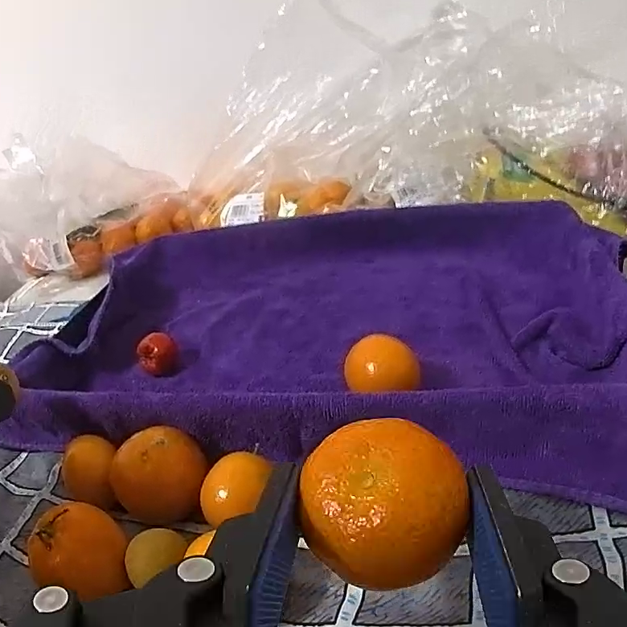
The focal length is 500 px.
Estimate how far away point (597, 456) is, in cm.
16.3
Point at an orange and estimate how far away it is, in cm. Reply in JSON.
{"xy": [384, 502], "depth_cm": 10.0}
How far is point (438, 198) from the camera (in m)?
0.367
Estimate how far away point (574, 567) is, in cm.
7.7
